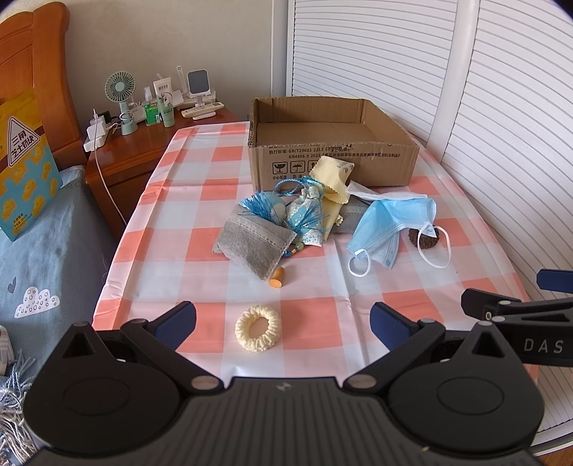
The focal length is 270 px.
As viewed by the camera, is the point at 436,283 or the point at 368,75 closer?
the point at 436,283

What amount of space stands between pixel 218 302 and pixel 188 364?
0.684 ft

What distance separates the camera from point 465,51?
33.3cm

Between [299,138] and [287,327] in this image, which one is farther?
[299,138]

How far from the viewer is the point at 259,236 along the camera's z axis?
0.981 feet

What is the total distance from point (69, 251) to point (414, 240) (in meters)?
0.636

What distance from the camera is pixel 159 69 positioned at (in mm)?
783

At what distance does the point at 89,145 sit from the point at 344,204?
2.584 feet

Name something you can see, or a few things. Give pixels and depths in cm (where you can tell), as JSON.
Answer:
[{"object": "folded grey cloth", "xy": [353, 215], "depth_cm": 33.9}, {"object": "pale yellow wiping cloth", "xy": [333, 179], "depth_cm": 33.1}, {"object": "light blue face masks", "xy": [392, 222], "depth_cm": 33.2}, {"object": "dark brown knitted hair ring", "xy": [424, 237]}]

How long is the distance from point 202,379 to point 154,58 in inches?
43.01

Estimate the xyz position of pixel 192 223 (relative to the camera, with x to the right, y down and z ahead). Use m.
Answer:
(-0.124, -0.024, 0.351)

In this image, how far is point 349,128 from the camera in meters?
0.539

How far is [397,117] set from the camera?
24.63 inches

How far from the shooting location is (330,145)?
342mm

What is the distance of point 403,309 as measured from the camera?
0.260 metres

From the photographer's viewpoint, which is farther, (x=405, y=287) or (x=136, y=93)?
(x=136, y=93)

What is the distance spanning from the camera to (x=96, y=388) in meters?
0.047

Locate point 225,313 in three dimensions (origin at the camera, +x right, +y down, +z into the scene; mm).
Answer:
(-59, 73, 261)
